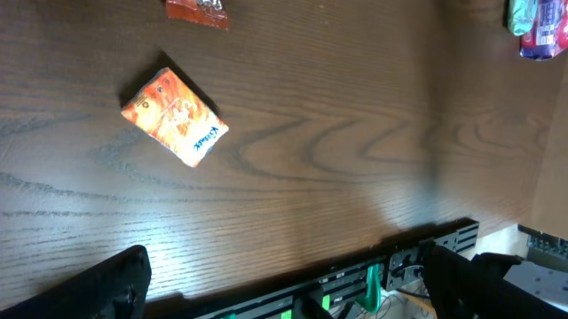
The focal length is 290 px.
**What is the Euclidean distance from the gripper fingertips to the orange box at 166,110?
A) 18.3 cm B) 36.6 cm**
A) 18.3 cm

